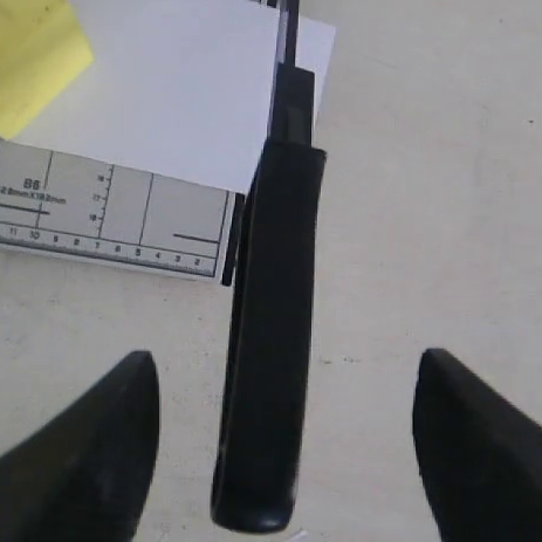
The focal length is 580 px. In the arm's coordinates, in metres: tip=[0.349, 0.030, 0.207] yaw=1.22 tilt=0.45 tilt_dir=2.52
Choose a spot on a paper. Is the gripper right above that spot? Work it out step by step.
Paper: at (2, 43)
Going straight down, the gripper lands at: (280, 378)
Gap right in the picture: about -0.100 m
Gap up in the picture: about 0.114 m
Picture right, in the arm's axes = (cos(yaw), sin(yaw)) = (cos(1.22), sin(1.22)) = (0.344, 0.939)
Picture up, in the arm's axes = (-sin(yaw), cos(yaw)) = (-0.939, 0.344)
Move = gap right * picture right + gap up * picture up = -0.100 * (0.344, 0.939) + 0.114 * (-0.939, 0.344) = (-0.141, -0.055) m
Goal = tip + move = (0.349, 0.030) + (-0.141, -0.055) = (0.208, -0.025) m
Length of the move = sqrt((-0.141)^2 + (-0.055)^2) = 0.151 m
Lined up (within 0.02 m)? 0.151 >= 0.02, so no
